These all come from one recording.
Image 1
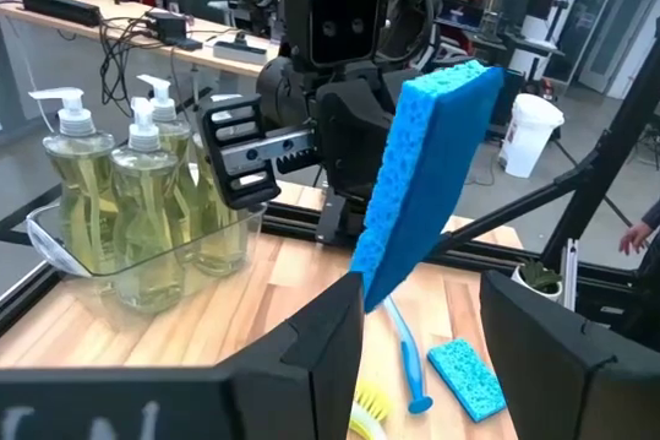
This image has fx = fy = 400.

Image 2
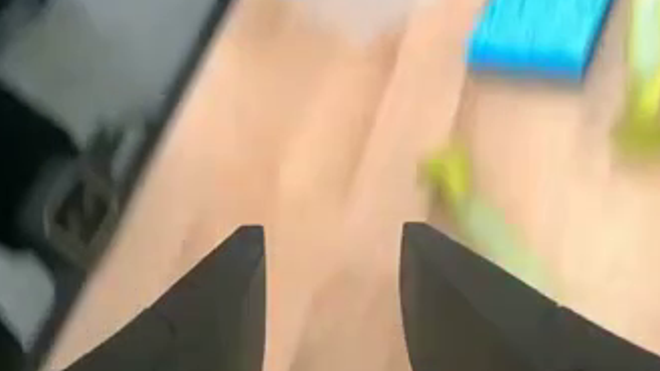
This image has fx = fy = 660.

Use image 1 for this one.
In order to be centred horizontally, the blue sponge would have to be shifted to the left.
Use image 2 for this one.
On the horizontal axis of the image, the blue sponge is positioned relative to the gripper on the right.
